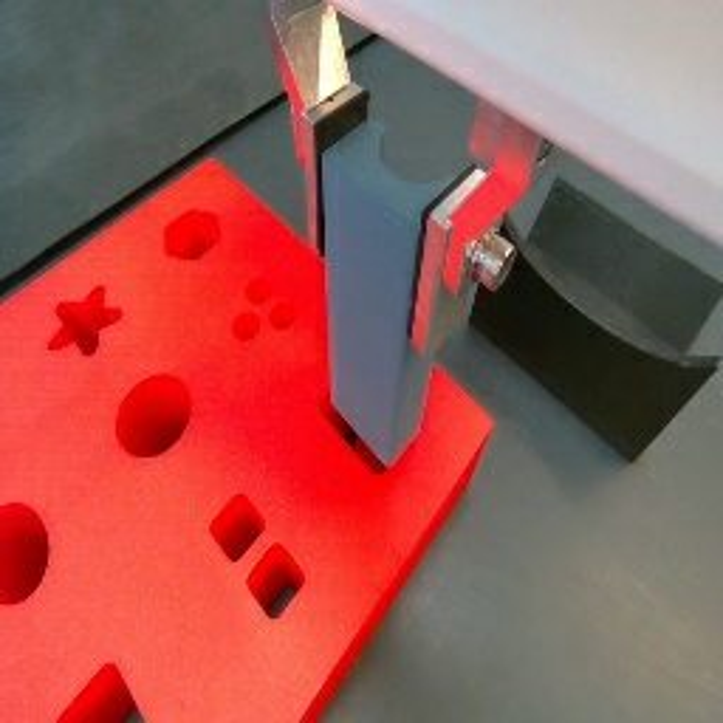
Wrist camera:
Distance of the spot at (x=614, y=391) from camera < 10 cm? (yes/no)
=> No.
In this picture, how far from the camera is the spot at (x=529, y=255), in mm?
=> Approx. 248 mm.
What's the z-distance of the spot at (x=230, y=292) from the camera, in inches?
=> Approx. 9.8 in.
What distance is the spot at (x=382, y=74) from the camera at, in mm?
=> Approx. 441 mm.
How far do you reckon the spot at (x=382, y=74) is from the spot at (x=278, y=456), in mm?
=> Approx. 350 mm.
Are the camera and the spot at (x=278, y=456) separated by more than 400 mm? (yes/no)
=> No.
